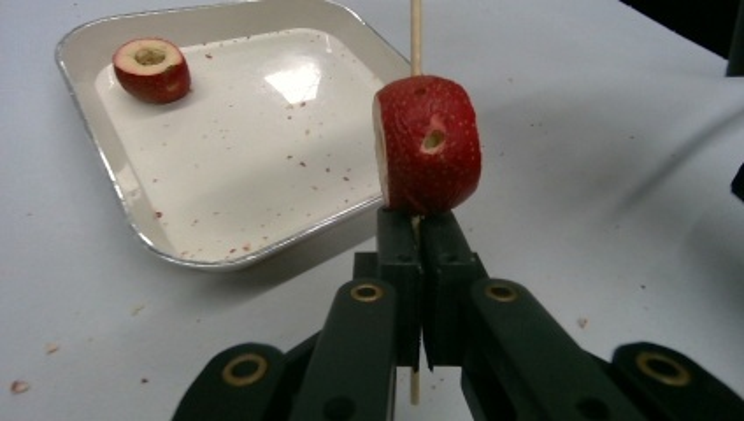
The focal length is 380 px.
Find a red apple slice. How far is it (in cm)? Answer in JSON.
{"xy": [430, 156], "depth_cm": 7.3}
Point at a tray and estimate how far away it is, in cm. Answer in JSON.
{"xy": [218, 251], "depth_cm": 13.8}
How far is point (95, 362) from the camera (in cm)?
11.2
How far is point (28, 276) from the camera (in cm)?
12.3
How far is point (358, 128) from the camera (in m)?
0.191
